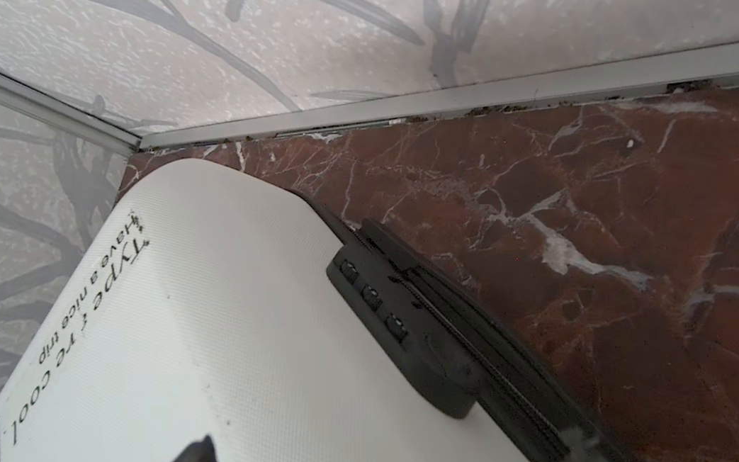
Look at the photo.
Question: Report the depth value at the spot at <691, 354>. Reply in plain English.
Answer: The range from the camera to the spot at <691, 354> is 258 millimetres.

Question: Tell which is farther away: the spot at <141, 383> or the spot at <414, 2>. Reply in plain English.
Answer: Comparing the spot at <414, 2> and the spot at <141, 383>, the more distant object is the spot at <414, 2>.

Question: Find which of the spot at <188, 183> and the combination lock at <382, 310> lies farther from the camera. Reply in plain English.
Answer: Out of the spot at <188, 183> and the combination lock at <382, 310>, the one further from the camera is the spot at <188, 183>.

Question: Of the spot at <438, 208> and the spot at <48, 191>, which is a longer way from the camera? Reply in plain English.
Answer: Between the spot at <438, 208> and the spot at <48, 191>, the greater distance from the camera belongs to the spot at <48, 191>.

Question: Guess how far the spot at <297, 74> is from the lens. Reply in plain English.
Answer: The distance between the lens and the spot at <297, 74> is 479 millimetres.

